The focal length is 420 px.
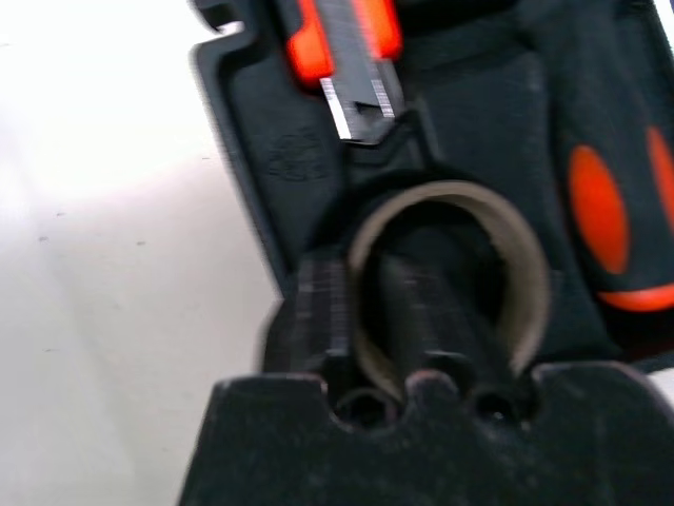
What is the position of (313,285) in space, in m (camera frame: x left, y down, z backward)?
(0.004, 0.007, -0.089)

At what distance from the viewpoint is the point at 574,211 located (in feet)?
0.330

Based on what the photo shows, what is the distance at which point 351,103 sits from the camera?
3.76 inches

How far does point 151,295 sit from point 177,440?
0.043 metres

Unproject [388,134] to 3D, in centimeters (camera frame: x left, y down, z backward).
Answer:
(-1.4, -2.9, -10.2)

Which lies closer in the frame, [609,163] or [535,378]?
[535,378]

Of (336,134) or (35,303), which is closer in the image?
(336,134)

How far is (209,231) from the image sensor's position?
119mm

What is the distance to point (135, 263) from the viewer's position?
120 mm

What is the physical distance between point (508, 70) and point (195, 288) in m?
0.101

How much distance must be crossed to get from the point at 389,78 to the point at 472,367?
0.217 feet

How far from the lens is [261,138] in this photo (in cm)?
9.2

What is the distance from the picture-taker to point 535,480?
0.148 ft

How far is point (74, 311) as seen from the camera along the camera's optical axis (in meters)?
0.120

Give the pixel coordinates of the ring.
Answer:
(453,207)

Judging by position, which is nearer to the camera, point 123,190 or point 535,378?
point 535,378

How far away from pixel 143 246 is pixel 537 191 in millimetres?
107

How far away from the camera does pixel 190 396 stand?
120 mm
